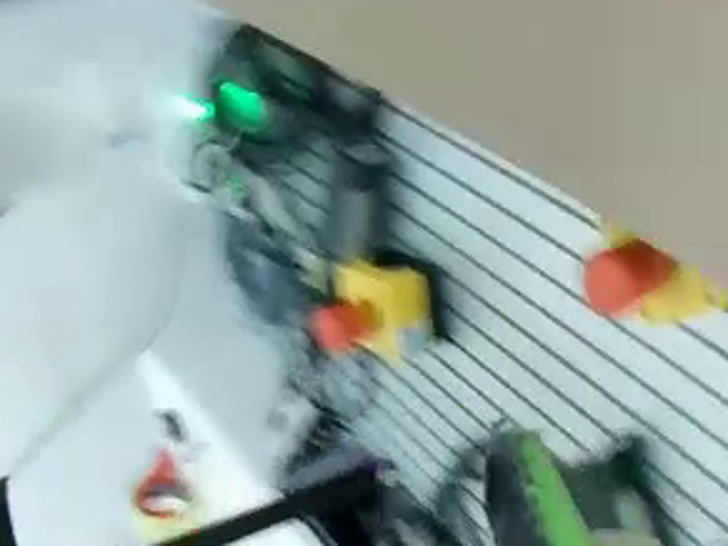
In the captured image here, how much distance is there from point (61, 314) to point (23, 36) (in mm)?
626

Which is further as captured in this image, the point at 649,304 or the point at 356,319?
the point at 356,319

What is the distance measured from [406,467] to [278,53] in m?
0.429

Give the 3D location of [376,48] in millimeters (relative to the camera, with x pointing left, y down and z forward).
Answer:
(-8, -125, 496)

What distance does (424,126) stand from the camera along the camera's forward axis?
72.0 cm

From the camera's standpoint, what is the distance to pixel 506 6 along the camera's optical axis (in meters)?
0.403

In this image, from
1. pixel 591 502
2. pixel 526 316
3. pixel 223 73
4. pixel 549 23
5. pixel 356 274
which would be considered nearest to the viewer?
pixel 549 23

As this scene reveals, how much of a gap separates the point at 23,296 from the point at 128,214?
0.294 m

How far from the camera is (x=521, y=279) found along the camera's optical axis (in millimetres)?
684

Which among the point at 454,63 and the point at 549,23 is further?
the point at 454,63

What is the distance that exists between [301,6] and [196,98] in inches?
14.51

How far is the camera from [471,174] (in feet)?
2.262

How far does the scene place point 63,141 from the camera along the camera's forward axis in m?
0.812

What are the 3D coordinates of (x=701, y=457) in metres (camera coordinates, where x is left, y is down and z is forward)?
(-0.230, 0.125, 0.576)

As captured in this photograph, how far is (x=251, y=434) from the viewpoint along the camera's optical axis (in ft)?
3.526

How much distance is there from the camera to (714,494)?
0.573 m

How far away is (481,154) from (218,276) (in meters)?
0.693

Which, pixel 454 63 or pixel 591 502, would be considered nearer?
pixel 454 63

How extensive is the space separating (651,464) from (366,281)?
0.282 meters

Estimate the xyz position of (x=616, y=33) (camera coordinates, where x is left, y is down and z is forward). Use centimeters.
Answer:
(-10.7, -9.8, 35.8)

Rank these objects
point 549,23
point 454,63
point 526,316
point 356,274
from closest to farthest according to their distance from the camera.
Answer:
point 549,23, point 454,63, point 526,316, point 356,274

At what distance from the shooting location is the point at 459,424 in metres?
0.810

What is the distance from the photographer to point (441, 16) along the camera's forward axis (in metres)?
0.444
